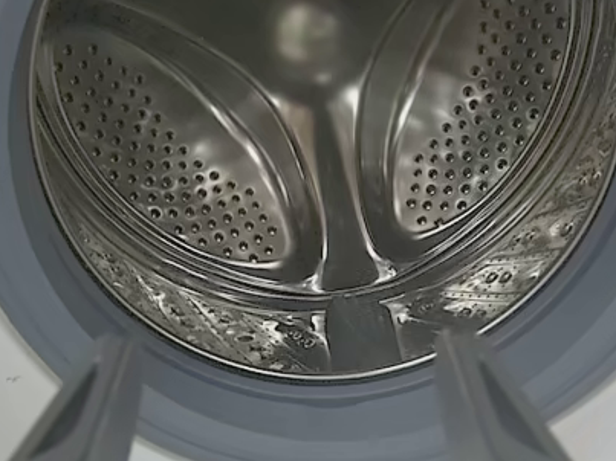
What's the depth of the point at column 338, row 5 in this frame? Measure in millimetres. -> Approx. 695 mm.
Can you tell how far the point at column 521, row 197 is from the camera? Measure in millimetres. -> Approx. 742 mm.
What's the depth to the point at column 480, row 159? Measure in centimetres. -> Approx. 75.8 cm.
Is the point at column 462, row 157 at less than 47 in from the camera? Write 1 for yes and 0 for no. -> 1
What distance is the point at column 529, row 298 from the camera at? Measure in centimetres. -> Approx. 43.0 cm.
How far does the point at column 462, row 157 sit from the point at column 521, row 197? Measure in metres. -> Approx. 0.070 m.
